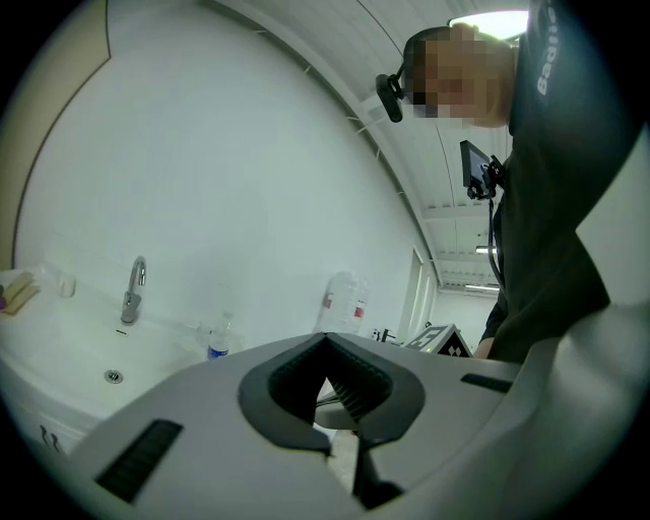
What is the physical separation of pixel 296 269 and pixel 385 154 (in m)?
1.636

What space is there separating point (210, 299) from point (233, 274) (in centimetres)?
14.9

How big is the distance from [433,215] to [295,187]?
237.1cm

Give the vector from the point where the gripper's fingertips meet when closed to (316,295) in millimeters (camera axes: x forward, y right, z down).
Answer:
(880, -62, 176)

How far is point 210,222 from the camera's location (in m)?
0.569

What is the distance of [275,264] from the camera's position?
795mm

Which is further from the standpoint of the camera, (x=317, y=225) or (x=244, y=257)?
(x=317, y=225)

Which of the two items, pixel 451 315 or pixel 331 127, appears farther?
pixel 451 315

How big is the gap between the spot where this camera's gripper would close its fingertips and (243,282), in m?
0.695

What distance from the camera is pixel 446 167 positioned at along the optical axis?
1435mm

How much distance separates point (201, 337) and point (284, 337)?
17.85 inches

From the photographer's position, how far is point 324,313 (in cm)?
97.2

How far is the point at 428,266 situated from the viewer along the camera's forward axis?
3313 millimetres

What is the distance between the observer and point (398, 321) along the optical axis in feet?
6.796

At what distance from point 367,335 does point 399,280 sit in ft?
3.141

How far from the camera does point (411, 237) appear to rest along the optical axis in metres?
2.369

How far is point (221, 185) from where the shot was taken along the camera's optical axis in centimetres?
58.5

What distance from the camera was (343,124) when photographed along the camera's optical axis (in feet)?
3.786

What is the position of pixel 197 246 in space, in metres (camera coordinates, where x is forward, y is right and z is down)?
(0.537, -0.535, -0.059)

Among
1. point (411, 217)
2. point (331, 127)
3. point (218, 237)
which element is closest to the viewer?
point (218, 237)

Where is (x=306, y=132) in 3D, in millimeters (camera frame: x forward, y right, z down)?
(879, -127, -887)

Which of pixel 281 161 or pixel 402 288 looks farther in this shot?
pixel 402 288

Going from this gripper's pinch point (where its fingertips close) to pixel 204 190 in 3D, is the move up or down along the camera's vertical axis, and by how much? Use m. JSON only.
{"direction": "up", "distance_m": 0.359}

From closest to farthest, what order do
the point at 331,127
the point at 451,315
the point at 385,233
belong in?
the point at 331,127
the point at 385,233
the point at 451,315

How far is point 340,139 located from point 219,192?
1102mm

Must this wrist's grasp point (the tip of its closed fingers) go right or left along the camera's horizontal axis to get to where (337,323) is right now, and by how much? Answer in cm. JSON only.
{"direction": "right", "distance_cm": 7.3}

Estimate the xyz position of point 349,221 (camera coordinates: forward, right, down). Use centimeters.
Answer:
(120.6, 20.4, -31.0)
